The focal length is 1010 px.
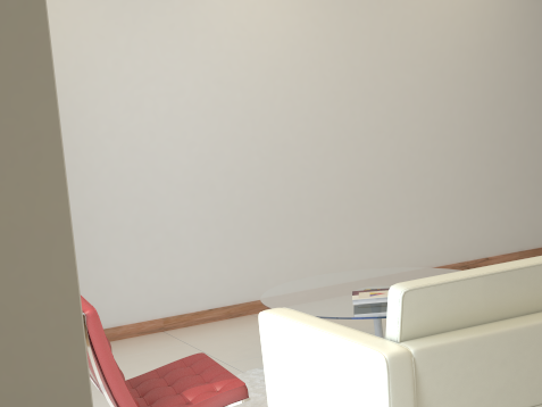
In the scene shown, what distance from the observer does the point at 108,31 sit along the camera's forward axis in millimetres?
7101

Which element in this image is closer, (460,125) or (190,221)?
(190,221)

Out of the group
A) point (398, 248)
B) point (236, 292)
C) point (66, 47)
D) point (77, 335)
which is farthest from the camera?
point (398, 248)

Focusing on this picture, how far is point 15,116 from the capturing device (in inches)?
44.8

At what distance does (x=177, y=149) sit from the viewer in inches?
290

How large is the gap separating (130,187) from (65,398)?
6099 mm

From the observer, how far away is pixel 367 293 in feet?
18.4

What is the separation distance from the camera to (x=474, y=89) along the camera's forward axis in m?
8.41

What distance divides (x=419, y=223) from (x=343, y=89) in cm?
127

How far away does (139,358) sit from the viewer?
6598mm

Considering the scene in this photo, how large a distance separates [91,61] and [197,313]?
78.5 inches

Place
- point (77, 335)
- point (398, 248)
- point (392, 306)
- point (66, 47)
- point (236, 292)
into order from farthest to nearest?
point (398, 248), point (236, 292), point (66, 47), point (392, 306), point (77, 335)

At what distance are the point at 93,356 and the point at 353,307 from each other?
188cm

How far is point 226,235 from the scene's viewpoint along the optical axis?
297 inches

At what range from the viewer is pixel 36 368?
3.81 feet

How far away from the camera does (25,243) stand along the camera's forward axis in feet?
3.77

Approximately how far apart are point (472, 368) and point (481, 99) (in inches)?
215

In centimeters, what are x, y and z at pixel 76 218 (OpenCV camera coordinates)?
(-137, 11, 707)

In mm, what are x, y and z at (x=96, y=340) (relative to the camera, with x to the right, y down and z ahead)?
(-697, 544, 4006)

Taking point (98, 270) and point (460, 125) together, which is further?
point (460, 125)

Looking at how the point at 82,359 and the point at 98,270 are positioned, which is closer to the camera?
the point at 82,359

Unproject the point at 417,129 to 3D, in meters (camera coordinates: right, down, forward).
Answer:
(1.18, -0.61, 8.20)

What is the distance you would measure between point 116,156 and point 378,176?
7.11 feet
